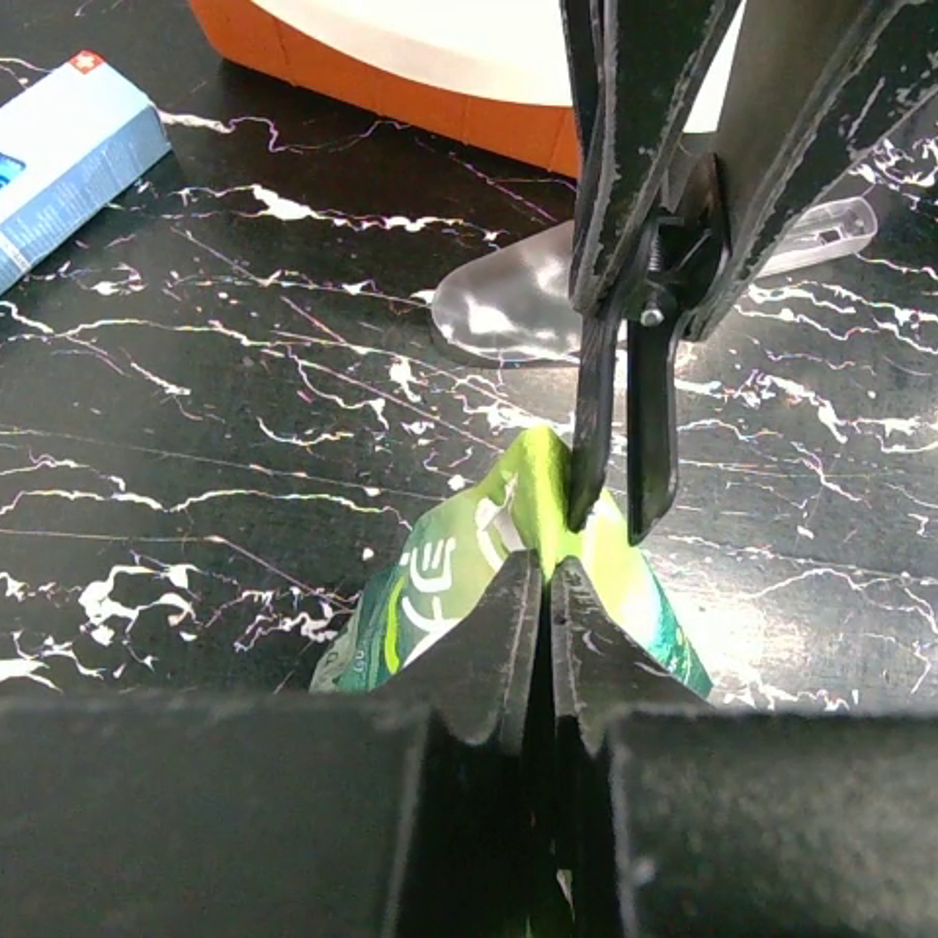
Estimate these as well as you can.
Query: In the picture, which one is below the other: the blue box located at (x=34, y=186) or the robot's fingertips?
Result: the robot's fingertips
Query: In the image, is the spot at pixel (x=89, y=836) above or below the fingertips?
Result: below
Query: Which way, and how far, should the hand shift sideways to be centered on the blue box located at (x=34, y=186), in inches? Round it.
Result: 8 to the left
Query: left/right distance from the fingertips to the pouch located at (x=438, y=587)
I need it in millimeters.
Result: 24 to the left
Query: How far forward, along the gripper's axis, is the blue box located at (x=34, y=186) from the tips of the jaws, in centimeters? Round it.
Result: 20
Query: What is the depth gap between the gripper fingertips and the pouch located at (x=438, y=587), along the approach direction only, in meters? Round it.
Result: 0.01
